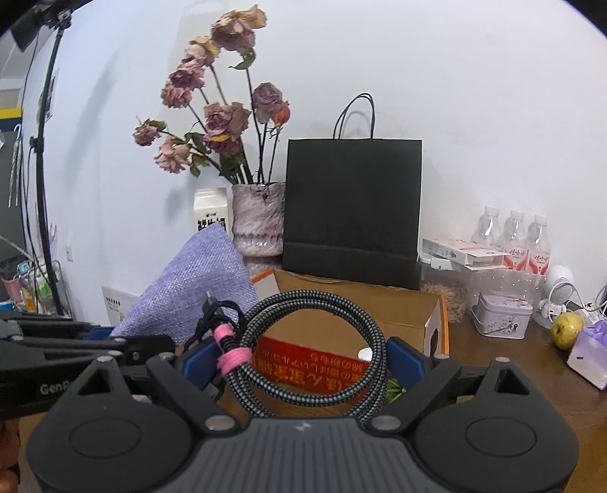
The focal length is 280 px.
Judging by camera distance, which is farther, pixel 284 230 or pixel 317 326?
pixel 284 230

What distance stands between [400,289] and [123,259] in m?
0.99

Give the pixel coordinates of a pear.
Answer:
(567,328)

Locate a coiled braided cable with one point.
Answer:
[315,352]

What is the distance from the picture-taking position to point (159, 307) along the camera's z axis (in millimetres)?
168

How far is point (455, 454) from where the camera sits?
0.135 feet

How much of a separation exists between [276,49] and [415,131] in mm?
395

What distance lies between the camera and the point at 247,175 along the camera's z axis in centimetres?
52.9

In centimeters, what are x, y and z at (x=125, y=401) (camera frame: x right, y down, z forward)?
(-4.5, 3.2, 5.5)

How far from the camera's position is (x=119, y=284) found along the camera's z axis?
3.267ft

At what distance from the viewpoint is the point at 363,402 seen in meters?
0.12

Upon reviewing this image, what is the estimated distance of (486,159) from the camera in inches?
17.93

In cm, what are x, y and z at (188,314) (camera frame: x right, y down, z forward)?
(-7.9, 2.8, 18.1)

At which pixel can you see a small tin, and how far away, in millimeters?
(501,318), 408 millimeters

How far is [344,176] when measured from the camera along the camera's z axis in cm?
47.4

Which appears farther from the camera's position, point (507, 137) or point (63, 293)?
point (63, 293)

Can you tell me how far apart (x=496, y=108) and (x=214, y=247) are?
60.1 cm

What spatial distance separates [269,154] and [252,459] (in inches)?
25.88

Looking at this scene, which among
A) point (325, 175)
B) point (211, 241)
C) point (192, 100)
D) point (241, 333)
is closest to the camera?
point (241, 333)

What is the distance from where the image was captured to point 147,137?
50.9cm
